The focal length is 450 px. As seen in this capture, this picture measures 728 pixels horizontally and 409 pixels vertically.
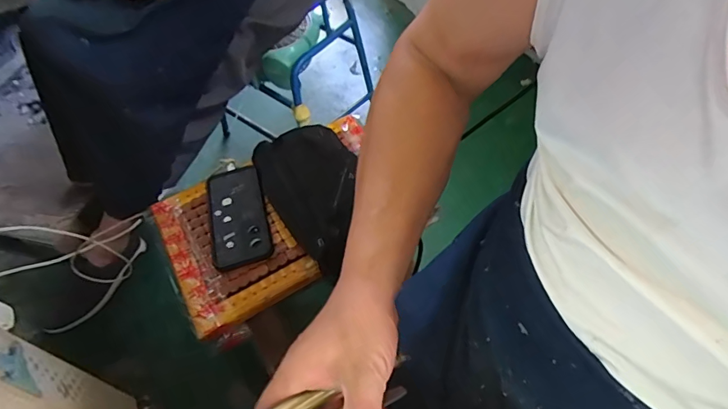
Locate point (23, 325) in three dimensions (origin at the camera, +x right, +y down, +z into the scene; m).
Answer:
(-0.832, 0.296, 1.116)

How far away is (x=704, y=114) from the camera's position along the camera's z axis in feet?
0.656

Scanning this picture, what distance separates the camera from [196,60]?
34.65 inches

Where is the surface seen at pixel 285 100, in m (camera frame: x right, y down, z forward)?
(-0.221, -0.294, 1.265)

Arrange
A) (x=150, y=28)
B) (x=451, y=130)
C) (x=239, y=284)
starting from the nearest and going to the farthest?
(x=451, y=130), (x=239, y=284), (x=150, y=28)

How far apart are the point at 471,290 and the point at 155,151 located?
2.671 feet

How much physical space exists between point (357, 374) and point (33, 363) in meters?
0.622

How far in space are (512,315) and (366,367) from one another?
118 mm

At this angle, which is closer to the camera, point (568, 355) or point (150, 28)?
point (568, 355)

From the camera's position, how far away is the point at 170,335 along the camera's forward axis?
116.2cm

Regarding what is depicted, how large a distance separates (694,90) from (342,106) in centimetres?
150.6

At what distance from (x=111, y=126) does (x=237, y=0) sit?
1.134ft

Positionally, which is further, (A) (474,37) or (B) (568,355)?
(A) (474,37)

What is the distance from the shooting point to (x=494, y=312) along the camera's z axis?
0.354 meters

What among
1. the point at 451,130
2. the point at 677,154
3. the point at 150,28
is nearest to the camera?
the point at 677,154

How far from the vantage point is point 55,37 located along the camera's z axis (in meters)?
0.799

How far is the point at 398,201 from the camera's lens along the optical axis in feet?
1.116

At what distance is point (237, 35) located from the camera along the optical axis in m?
0.892

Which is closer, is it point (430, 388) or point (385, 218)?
point (385, 218)

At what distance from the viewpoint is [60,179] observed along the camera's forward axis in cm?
133.6

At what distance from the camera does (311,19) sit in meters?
1.200

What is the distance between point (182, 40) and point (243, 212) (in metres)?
0.420

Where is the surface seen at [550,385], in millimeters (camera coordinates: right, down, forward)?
(127, 123, 301)
